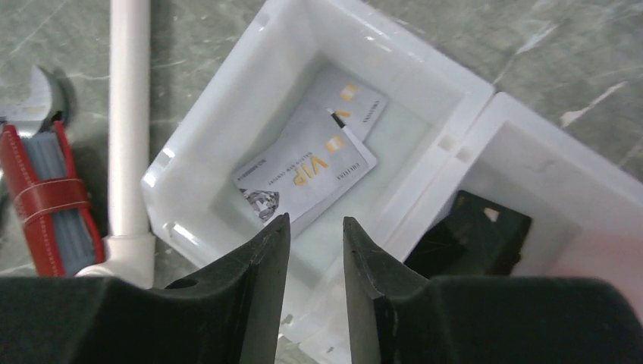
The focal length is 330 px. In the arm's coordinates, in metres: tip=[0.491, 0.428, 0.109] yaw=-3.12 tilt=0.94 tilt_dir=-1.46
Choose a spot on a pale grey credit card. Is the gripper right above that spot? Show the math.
Pale grey credit card: pixel (313, 163)
Spot straight below the gripper: (334, 214)
Gap right in the picture ≈ -0.014 m
Gap up in the picture ≈ 0.036 m
Picture right, in the arm's axes = (cos(yaw), sin(yaw)) = (cos(-3.12), sin(-3.12)) = (-1.000, -0.022)
Picture up, in the arm's axes = (-sin(yaw), cos(yaw)) = (0.022, -1.000)
Move = gap right × picture right + gap up × picture up = -0.014 × (-1.000, -0.022) + 0.036 × (0.022, -1.000) = (0.015, -0.036) m
Target = tip + move = (0.491, 0.428) + (0.015, -0.036) = (0.506, 0.392) m
Distance to move = √(0.015² + (-0.036)²) = 0.039 m
Lined up (within 0.02 m)? 0.039 ≥ 0.02, so no
